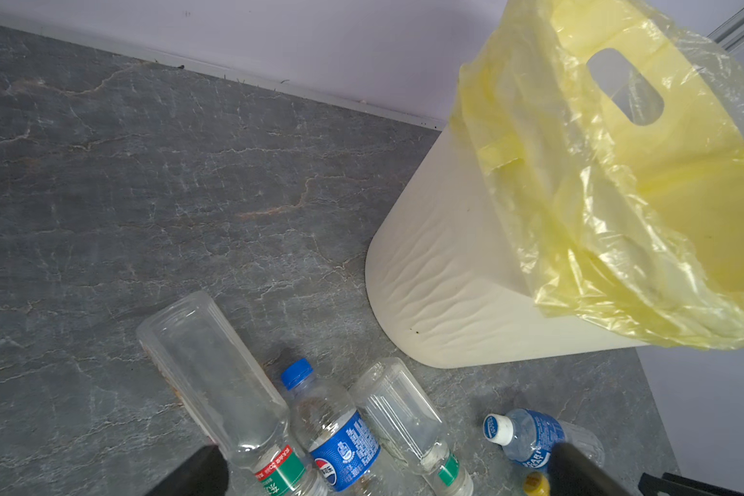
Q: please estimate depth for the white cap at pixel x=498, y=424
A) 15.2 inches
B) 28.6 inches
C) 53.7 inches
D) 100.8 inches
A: A) 15.2 inches
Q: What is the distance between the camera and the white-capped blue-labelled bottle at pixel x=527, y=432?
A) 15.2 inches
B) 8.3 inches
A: A) 15.2 inches
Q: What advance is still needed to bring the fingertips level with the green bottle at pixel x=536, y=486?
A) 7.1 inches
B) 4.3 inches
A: A) 7.1 inches
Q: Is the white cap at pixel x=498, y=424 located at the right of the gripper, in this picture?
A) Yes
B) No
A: A) Yes
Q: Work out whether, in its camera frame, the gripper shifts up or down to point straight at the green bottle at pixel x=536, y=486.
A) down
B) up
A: A) down
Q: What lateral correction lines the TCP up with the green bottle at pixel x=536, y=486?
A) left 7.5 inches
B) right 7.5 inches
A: B) right 7.5 inches
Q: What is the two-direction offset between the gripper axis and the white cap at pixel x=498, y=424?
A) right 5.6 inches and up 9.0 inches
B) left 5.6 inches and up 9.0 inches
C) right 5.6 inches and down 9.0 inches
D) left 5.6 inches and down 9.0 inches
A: C) right 5.6 inches and down 9.0 inches
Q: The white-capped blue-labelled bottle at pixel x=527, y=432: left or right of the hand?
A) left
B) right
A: B) right
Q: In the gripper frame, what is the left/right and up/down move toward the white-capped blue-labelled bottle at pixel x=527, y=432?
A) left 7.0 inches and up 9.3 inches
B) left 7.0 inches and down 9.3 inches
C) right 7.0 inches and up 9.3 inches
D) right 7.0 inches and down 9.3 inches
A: D) right 7.0 inches and down 9.3 inches
